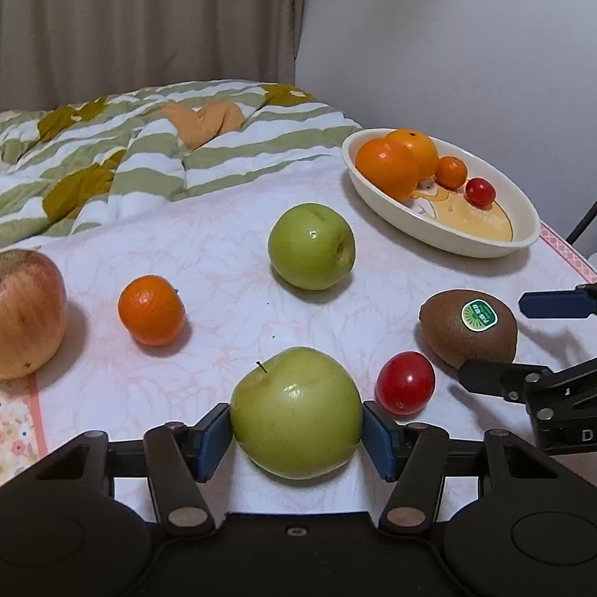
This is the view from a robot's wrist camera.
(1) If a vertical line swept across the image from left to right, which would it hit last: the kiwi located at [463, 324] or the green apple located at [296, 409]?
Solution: the kiwi
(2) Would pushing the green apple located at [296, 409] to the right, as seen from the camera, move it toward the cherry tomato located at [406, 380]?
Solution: yes
